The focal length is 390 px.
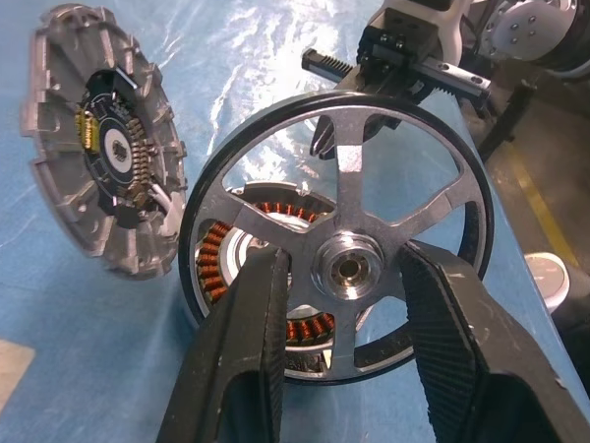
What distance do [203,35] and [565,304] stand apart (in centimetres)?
42.6

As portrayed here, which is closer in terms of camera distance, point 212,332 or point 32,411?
point 212,332

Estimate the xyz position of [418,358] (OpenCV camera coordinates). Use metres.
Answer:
(0.027, 0.030, 0.083)

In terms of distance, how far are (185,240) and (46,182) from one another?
0.034 metres

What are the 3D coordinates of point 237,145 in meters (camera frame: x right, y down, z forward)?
(-0.014, -0.018, 0.091)

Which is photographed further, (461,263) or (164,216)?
(164,216)

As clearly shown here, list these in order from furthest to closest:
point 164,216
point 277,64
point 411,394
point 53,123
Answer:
point 277,64
point 411,394
point 164,216
point 53,123

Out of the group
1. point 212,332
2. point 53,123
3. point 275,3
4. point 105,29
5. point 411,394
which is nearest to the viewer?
point 212,332

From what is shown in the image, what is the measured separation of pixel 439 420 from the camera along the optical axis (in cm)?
7.2

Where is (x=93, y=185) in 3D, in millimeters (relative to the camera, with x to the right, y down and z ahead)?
(-54, -10, 105)

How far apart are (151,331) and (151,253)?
0.169 feet

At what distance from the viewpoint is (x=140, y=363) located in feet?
0.510

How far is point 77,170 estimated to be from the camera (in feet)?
0.325

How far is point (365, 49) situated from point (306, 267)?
0.536 ft

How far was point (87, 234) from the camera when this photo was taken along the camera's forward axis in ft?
0.320

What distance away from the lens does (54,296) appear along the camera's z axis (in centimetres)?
16.4

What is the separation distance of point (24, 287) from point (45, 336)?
0.083ft

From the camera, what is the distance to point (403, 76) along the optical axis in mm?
213

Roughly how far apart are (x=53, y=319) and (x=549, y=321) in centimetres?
26.7

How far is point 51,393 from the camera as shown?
0.141m

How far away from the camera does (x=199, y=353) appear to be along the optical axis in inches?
2.45

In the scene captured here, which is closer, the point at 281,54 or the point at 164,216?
the point at 164,216

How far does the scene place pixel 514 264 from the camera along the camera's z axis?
25.8 cm
